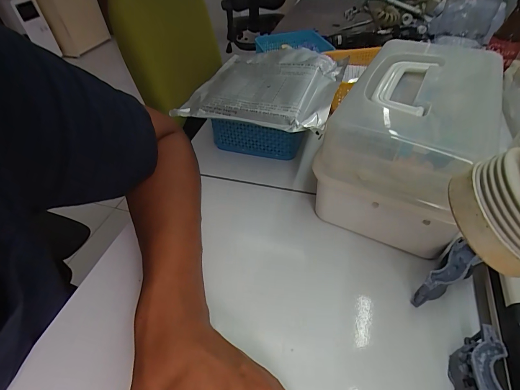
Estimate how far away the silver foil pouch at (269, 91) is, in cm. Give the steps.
Edge pixels: (169, 111), (321, 132)
True size ≈ 22.0 cm
Size in pixels = sqrt((321 - 169)^2 + (132 - 111)^2) = 153 px
Focal length ≈ 300 px
Depth = focal length * true size / size in pixels = 300 * 22.0 / 153 = 43.1 cm
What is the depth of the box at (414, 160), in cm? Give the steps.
Edge pixels: (457, 46), (382, 243)
True size ≈ 23.8 cm
Size in pixels = sqrt((457 - 382)^2 + (243 - 46)^2) = 211 px
Depth = focal length * true size / size in pixels = 300 * 23.8 / 211 = 33.8 cm
